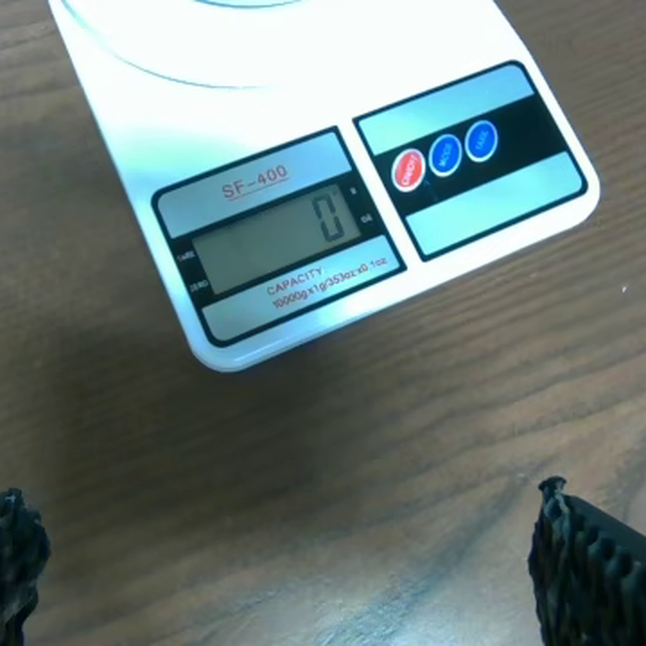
<question>Say which of the scale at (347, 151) and the display at (246, 250) is closer to the gripper's fingertips.</question>
<answer>The display.</answer>
